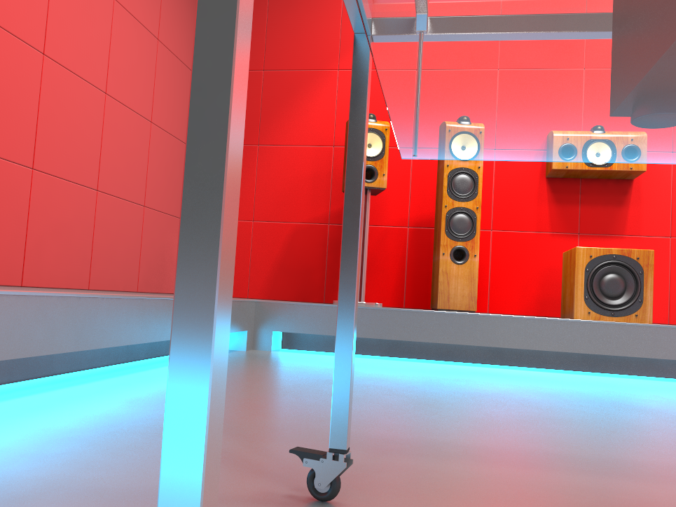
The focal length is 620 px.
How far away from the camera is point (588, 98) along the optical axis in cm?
58

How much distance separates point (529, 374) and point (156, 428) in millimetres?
1961

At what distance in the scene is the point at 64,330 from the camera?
5.13ft

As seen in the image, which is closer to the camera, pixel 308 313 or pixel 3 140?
pixel 3 140

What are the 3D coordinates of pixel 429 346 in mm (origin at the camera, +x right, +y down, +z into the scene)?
(465, 478, 3177)

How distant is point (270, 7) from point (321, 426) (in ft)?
11.3

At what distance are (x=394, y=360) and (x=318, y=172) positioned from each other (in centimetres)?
145

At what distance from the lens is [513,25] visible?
17.3 inches

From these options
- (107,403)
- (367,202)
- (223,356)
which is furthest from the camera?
(367,202)

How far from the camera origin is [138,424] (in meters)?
1.25

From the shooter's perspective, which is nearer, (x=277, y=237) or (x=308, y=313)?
(x=308, y=313)

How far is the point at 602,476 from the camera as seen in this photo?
1.07m

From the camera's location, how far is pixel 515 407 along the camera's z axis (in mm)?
1772

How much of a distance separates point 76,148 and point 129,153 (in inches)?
19.9

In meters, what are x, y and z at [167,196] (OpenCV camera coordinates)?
(-1.07, -0.36, 3.90)

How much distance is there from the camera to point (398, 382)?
2.18 metres

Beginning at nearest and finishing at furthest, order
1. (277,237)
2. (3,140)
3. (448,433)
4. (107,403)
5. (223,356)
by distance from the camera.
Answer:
(223,356) < (448,433) < (107,403) < (3,140) < (277,237)

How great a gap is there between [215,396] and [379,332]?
8.94 ft

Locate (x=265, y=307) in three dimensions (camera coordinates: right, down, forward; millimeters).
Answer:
(-368, 274, 3133)

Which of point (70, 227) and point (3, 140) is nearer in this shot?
point (3, 140)

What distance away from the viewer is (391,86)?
22.7 inches

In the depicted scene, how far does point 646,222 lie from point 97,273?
3059mm

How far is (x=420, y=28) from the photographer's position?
45 cm
